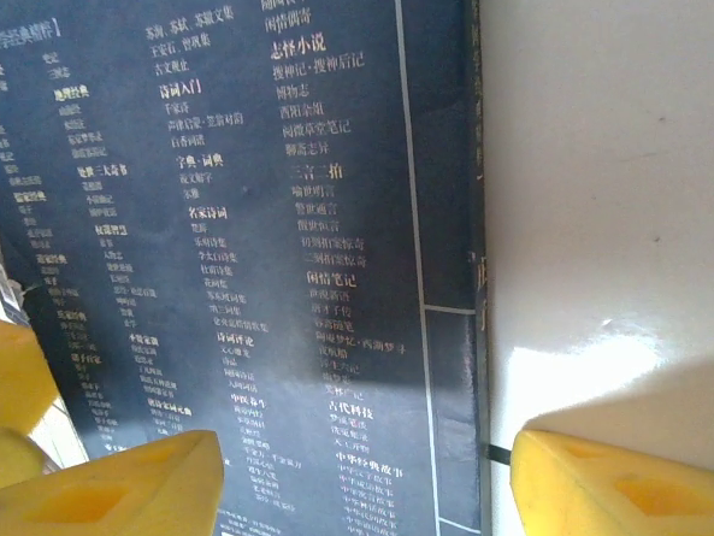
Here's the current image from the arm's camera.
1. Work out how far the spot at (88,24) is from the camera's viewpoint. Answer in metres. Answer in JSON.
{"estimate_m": 0.10}
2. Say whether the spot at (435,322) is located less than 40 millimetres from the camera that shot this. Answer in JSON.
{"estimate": false}
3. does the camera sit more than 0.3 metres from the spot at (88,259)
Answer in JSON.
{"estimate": false}
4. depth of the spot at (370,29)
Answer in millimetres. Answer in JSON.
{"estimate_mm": 70}
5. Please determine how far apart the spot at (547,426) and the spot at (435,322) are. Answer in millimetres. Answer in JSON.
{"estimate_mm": 28}
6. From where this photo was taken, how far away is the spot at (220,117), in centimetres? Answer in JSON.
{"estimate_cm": 9}
